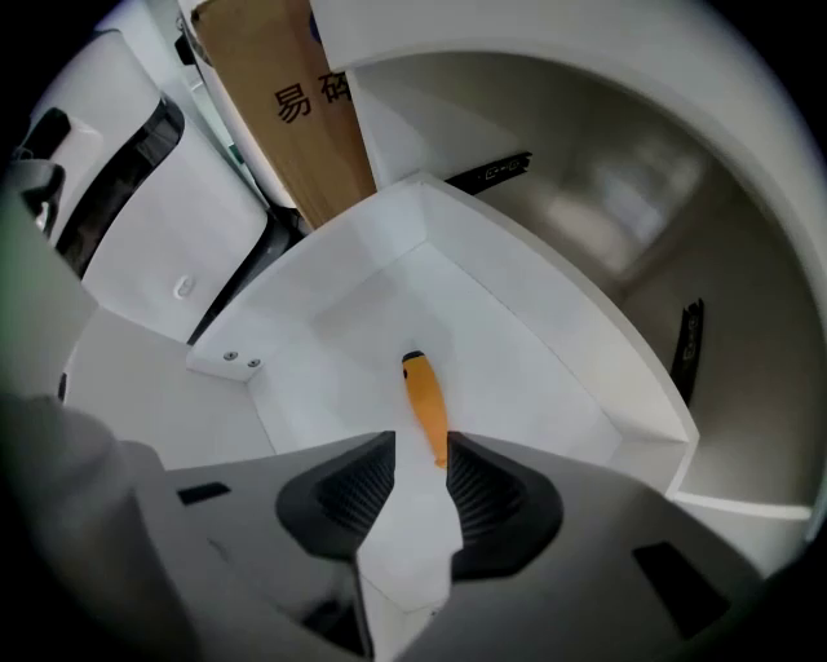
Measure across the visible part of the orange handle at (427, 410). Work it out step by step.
Real size ≈ 2.6 cm
Opposite edges: (414, 414), (445, 405)
Size in pixels = √((445 - 414)² + (414 - 405)²) = 32 px
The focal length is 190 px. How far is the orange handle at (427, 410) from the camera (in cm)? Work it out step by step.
Distance from the camera = focal length × real size / size in pixels = 190 × 2.6 / 32 = 15.4 cm
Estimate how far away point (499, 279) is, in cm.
16.3
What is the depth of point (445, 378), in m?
0.17
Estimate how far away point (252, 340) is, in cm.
15.2
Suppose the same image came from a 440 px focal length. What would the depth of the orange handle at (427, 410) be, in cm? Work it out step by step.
Distance from the camera = focal length × real size / size in pixels = 440 × 2.6 / 32 = 35.8 cm
